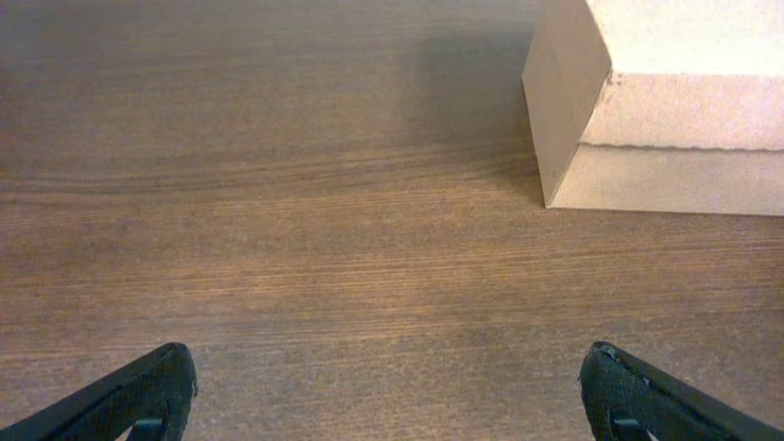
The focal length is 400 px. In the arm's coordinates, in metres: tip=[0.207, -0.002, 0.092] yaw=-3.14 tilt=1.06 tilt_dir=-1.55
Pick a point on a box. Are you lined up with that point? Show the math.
Box: at (654, 74)
Spot straight below the gripper: (398, 426)
Error right in the picture ~ 0.107 m
Error up in the picture ~ 0.117 m
Picture right, in the arm's axes = (cos(yaw), sin(yaw)) = (cos(-3.14), sin(-3.14)) = (-1.000, -0.002)
Picture up, in the arm's axes = (-sin(yaw), cos(yaw)) = (0.002, -1.000)
Move = error right * picture right + error up * picture up = 0.107 * (-1.000, -0.002) + 0.117 * (0.002, -1.000) = (-0.107, -0.117) m
Goal = tip + move = (0.207, -0.002) + (-0.107, -0.117) = (0.100, -0.119) m
Distance to move = sqrt((-0.107)**2 + (-0.117)**2) = 0.159 m
Lined up (within 0.02 m)? 0.159 >= 0.02, so no
